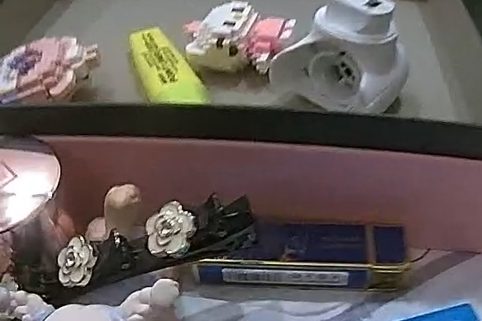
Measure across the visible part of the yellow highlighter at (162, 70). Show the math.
True size ≈ 2.6 cm
Edge pixels: (139, 80), (186, 61)
Size in the image = √((186 - 139)² + (80 - 61)²) = 51 px
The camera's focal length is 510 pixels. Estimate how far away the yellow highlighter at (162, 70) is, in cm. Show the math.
Depth = focal length · true size / size in the image = 510 · 2.6 / 51 = 26.0 cm
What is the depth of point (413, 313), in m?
0.167
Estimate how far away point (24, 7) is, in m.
0.318
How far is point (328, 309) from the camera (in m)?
0.173
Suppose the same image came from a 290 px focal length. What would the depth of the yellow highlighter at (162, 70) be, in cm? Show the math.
Depth = focal length · true size / size in the image = 290 · 2.6 / 51 = 14.8 cm
